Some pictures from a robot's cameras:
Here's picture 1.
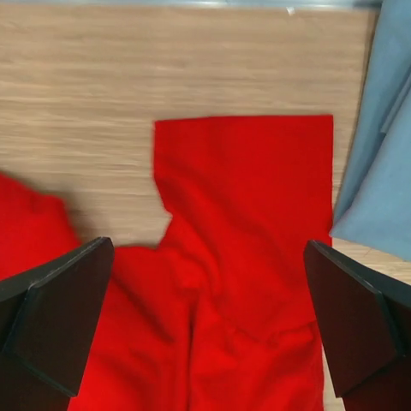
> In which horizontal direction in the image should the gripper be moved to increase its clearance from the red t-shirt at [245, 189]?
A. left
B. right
A. left
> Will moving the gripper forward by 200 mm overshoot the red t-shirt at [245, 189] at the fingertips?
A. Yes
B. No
A. Yes
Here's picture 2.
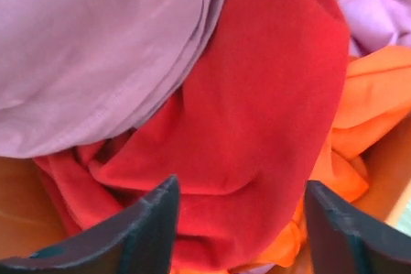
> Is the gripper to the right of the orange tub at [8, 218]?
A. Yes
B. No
A. Yes
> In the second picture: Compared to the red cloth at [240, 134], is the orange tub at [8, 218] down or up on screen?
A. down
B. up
A. down
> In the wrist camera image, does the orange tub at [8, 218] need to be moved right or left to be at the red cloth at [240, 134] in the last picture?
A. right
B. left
A. right
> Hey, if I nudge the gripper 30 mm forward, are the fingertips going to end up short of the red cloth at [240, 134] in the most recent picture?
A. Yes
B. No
A. Yes
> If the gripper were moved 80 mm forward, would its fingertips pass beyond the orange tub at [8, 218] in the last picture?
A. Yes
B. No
A. Yes
